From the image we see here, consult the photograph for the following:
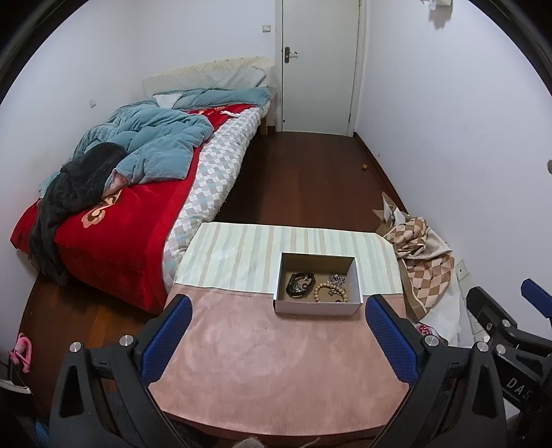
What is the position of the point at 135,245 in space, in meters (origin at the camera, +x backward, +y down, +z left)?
(-0.514, 0.033, 0.412)

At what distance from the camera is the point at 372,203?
144.4 cm

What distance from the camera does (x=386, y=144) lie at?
151.9 cm

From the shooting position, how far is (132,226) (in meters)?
0.55

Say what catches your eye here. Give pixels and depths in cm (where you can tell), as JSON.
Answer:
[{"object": "bed", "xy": [131, 193], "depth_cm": 67.3}, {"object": "black bracelet", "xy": [300, 284]}, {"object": "wooden bead bracelet", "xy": [328, 292]}, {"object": "white door", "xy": [319, 65], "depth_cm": 169.2}, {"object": "pink cloth", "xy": [276, 362], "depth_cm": 37.8}, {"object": "striped cloth", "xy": [242, 255], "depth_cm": 56.4}]

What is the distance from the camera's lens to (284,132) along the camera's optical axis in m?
2.34

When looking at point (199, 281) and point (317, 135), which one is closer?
point (199, 281)

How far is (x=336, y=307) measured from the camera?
0.41m

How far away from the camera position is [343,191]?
5.042ft

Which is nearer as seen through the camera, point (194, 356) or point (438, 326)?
point (194, 356)

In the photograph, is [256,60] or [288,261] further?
[256,60]

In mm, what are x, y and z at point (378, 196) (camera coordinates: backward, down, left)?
(-1504, -291, -792)

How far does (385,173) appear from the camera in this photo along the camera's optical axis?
1.60m

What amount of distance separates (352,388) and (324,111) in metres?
2.52

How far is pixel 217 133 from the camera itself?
1080 millimetres

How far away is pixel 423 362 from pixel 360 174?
188.3 cm

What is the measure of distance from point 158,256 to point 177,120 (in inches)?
33.37

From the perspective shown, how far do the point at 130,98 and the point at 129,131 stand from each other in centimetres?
167.1
